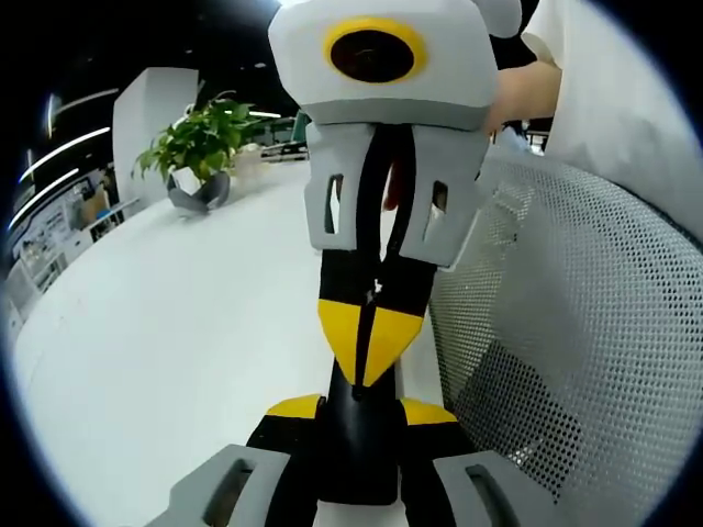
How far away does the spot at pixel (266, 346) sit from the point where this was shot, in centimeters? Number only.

15.6

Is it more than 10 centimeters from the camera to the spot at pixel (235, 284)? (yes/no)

yes

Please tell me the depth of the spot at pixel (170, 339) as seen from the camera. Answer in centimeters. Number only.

14.8

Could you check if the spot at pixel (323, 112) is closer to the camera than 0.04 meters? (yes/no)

no

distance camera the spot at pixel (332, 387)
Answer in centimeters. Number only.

11.5

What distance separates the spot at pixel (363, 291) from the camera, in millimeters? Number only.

97

